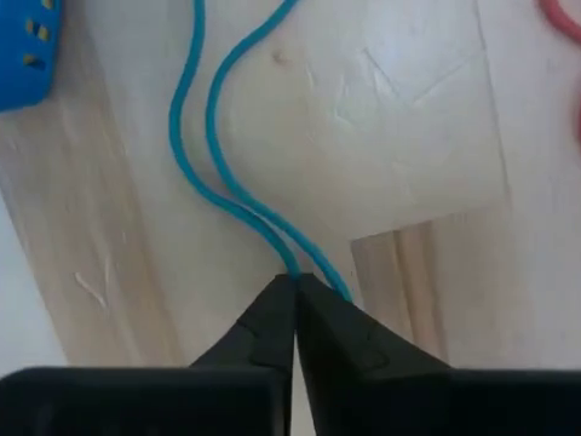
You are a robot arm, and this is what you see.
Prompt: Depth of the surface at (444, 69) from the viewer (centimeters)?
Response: 10.2 cm

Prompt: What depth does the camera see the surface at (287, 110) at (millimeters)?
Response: 102 mm

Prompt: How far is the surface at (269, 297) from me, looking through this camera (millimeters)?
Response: 87 mm

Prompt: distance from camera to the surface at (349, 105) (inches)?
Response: 4.0 in

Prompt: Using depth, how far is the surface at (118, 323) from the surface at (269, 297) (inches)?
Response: 2.1 in

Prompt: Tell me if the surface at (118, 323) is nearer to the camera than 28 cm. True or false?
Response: true

